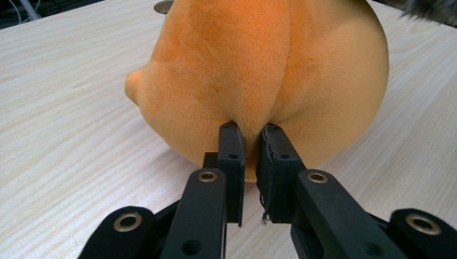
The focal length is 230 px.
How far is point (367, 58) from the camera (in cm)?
12.4
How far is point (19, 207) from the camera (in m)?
0.150
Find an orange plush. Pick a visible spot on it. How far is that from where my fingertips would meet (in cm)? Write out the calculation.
Where the fingertips would meet: pixel (249, 142), depth ≈ 11.2 cm
Orange plush: pixel (259, 62), depth ≈ 11.0 cm
Ahead = object depth − fingertip depth = 11.0 − 11.2 = -0.2 cm
Right of the fingertips ≈ 0.4 cm
Down from the fingertips ≈ -3.8 cm
Distance = √(ahead² + right² + down²) = √((-0.2)² + 0.4² + (-3.8)²) = 3.8 cm
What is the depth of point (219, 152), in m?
0.082
